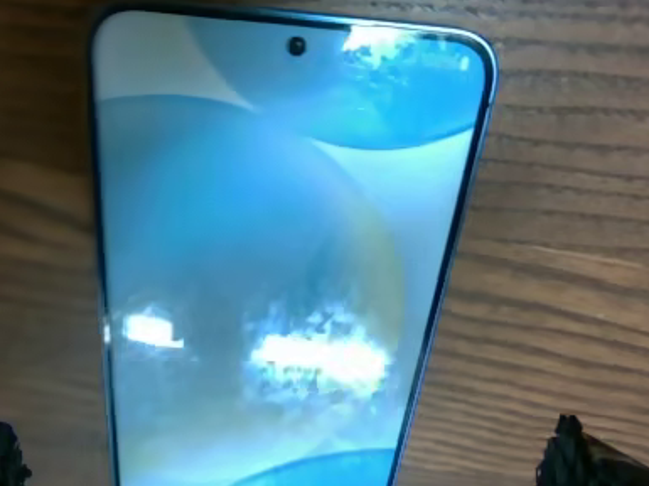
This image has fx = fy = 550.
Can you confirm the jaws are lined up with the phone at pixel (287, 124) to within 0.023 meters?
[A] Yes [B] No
B
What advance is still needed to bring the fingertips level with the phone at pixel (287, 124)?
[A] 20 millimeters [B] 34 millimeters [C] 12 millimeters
B
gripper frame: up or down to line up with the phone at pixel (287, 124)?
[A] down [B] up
B
